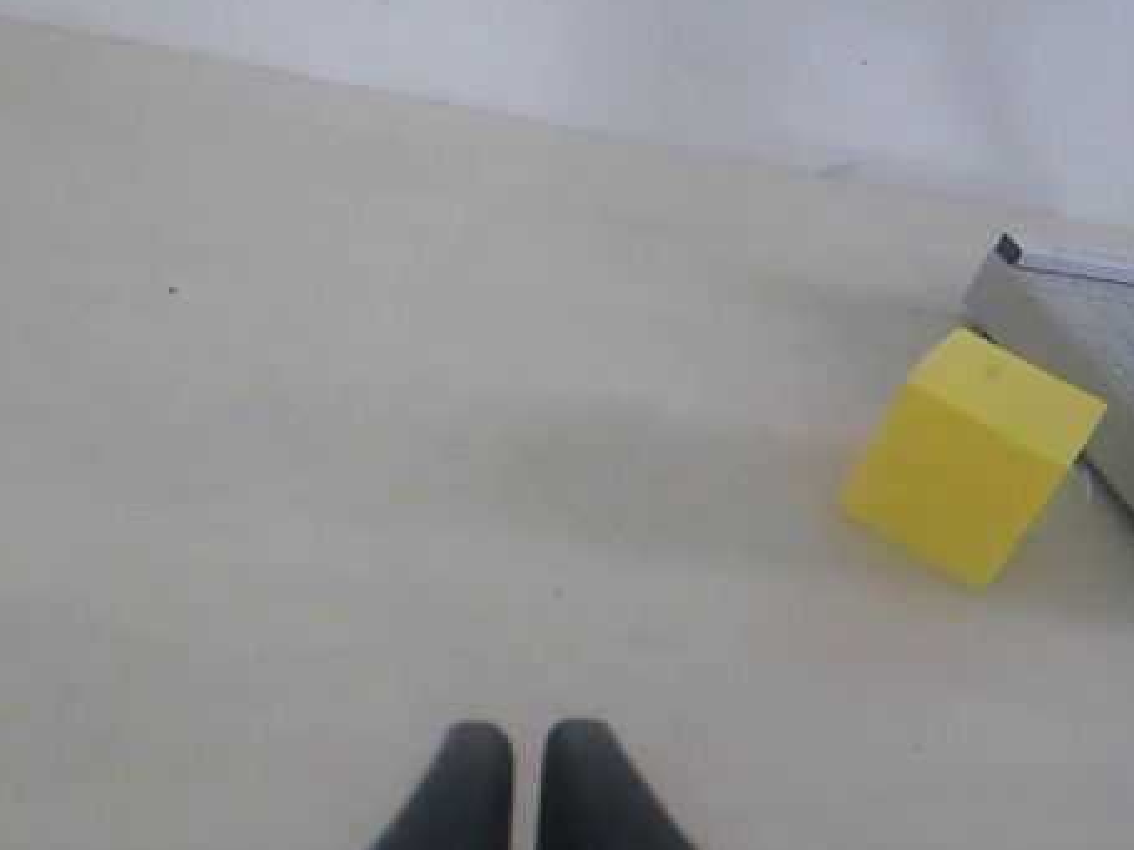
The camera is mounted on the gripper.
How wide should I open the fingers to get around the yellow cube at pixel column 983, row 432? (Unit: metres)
0.058m.

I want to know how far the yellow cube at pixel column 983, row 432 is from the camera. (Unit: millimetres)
410mm.

